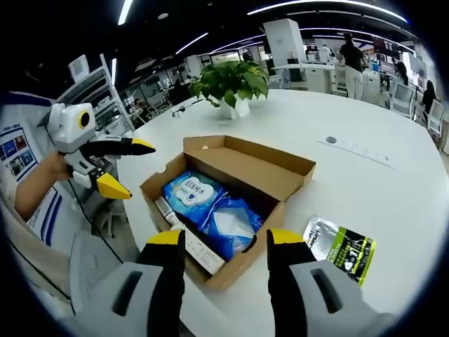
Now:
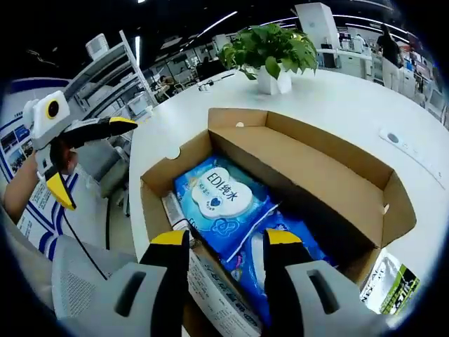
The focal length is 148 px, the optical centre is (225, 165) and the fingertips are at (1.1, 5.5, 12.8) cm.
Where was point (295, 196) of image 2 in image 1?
[239, 186]
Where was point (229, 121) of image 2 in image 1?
[197, 146]
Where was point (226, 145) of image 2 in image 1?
[197, 162]
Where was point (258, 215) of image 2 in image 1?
[217, 199]
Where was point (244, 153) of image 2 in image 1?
[208, 166]
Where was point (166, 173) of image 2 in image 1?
[157, 182]
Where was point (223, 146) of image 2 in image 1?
[194, 162]
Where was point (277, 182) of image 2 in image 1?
[228, 180]
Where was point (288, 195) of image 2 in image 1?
[235, 186]
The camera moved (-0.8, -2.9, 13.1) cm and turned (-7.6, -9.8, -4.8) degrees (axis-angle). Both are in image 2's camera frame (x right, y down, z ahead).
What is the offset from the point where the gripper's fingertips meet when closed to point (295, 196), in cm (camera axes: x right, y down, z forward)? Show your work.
Match in image 1: (239, 186)
Lens distortion: too large to triangulate
Depth by eye ≈ 13.3 cm
Right of the camera ≈ 7.0 cm
Down from the camera ≈ 3.1 cm
From the fingertips = (right, down, depth) - fingertips = (7.0, 3.1, 13.3) - (1.1, 5.5, 12.8) = (5.9, -2.4, 0.5) cm
Between the fingers? no
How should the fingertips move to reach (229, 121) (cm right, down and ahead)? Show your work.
Match in image 1: (197, 146)
Lens distortion: small
With the camera's turn undone = (197, 146) rotated by (7.6, 9.8, 4.8) degrees = (225, 125)
Shift in x = 225 - 229 = -4 px, too small to triangulate
Depth by eye ≈ 28.2 cm
Right of the camera ≈ 0.7 cm
Down from the camera ≈ -8.7 cm
From the fingertips = (right, down, depth) - fingertips = (0.7, -8.7, 28.2) - (1.1, 5.5, 12.8) = (-0.4, -14.2, 15.4) cm
Between the fingers? no
